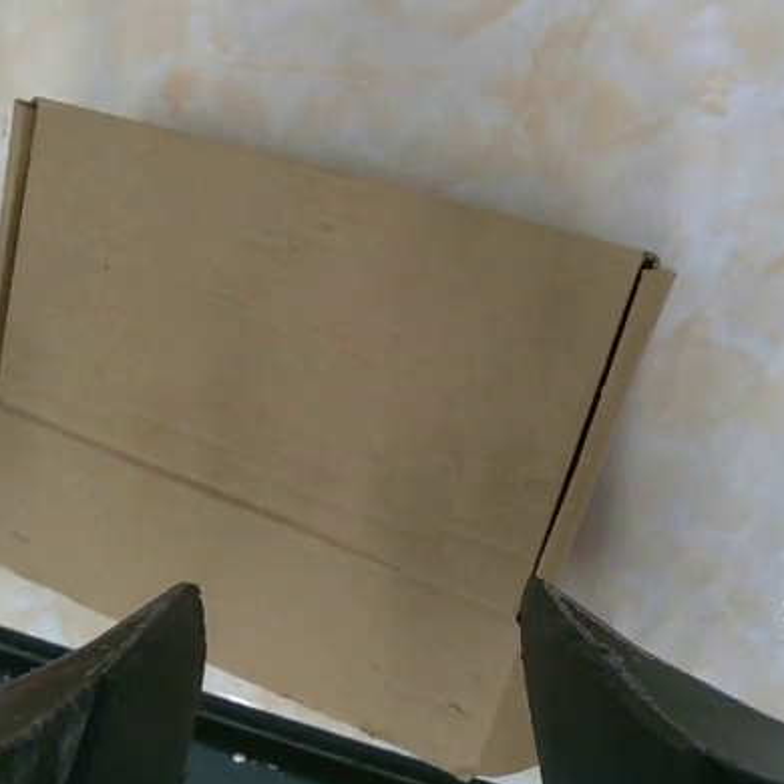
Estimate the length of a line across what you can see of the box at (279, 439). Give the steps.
Real span ≈ 13.9 cm
Endpoints: (221, 667), (347, 178)
Apparent span = sqrt((347 - 221)^2 + (667 - 178)^2) = 505 px
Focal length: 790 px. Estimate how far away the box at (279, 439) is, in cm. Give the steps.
Distance = focal length * real span / apparent span = 790 * 13.9 / 505 = 21.7 cm
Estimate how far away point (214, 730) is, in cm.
29.9
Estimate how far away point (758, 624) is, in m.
0.227
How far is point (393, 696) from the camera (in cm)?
21.3
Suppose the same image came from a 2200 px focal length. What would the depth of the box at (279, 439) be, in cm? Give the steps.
Distance = focal length * real span / apparent span = 2200 * 13.9 / 505 = 60.6 cm
